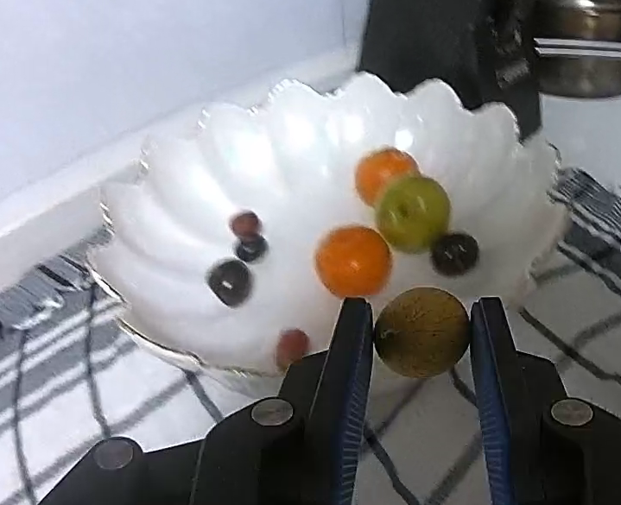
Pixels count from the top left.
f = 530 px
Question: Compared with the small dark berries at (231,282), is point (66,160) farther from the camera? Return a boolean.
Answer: true

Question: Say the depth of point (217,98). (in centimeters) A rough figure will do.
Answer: Its depth is about 46 centimeters.

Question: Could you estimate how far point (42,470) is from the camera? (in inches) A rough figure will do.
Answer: Point (42,470) sits about 10 inches away.

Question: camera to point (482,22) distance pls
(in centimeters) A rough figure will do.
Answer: Around 35 centimeters.

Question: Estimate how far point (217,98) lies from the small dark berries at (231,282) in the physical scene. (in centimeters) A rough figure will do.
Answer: Somewhere around 21 centimeters.

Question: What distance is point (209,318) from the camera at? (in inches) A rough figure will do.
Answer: Somewhere near 13 inches.

